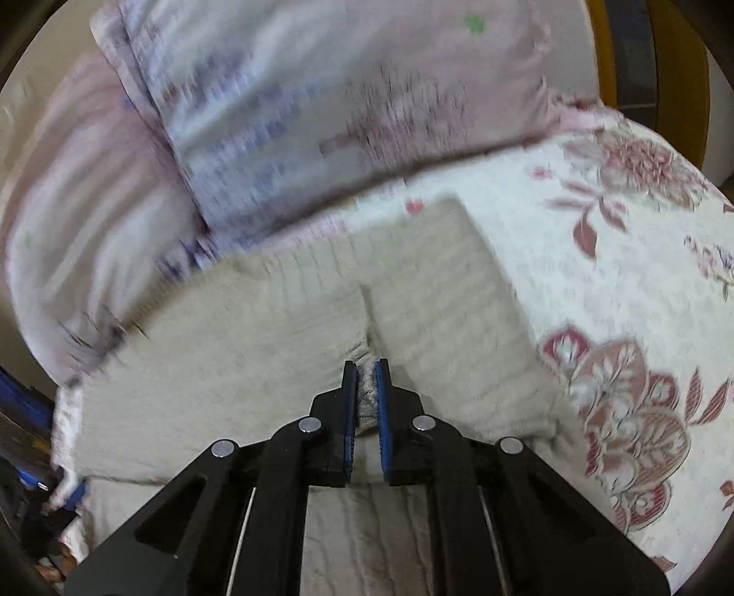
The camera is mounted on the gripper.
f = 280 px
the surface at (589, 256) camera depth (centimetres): 13.7
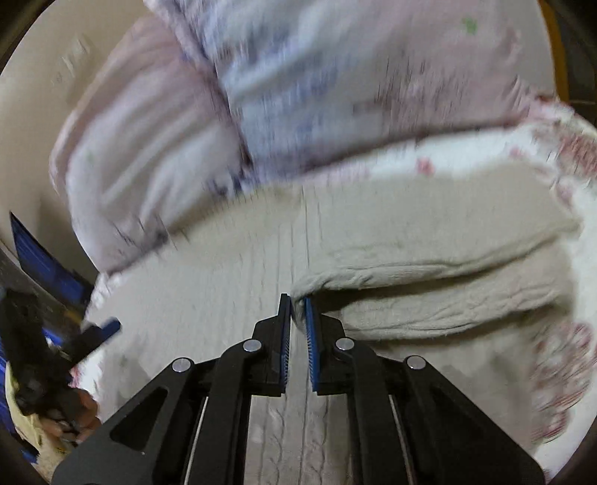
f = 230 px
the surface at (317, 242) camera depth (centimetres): 13.3
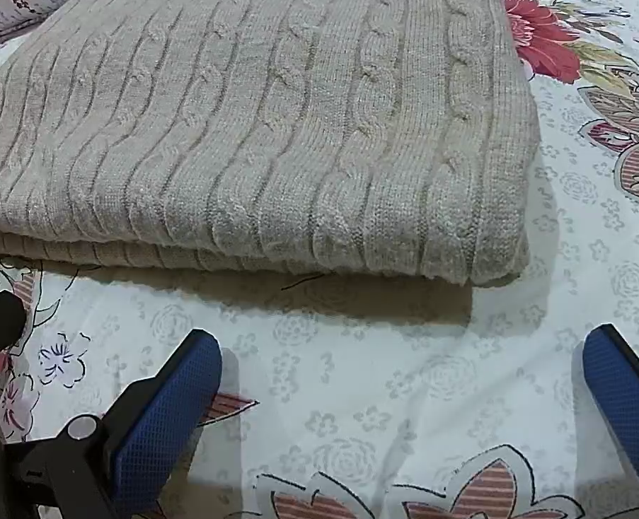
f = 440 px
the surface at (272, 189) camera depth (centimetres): 11.0
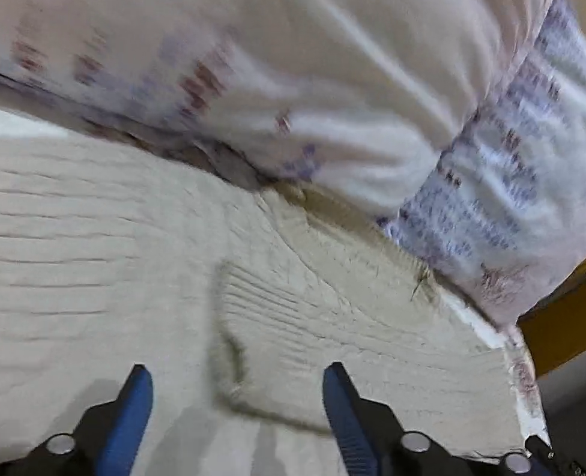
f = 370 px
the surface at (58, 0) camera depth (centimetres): 12.8
